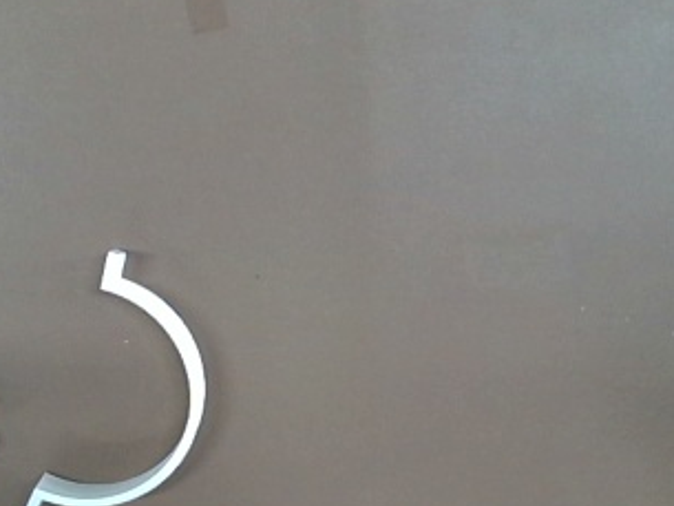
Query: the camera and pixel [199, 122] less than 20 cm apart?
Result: no
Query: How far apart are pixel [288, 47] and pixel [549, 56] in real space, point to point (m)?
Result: I'd say 0.17 m.
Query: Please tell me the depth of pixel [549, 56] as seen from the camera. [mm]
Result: I'd estimate 570 mm.
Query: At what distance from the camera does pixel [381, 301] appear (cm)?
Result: Close to 58 cm.
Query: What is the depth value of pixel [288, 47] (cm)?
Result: That's 56 cm.
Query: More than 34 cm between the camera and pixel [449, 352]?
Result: yes
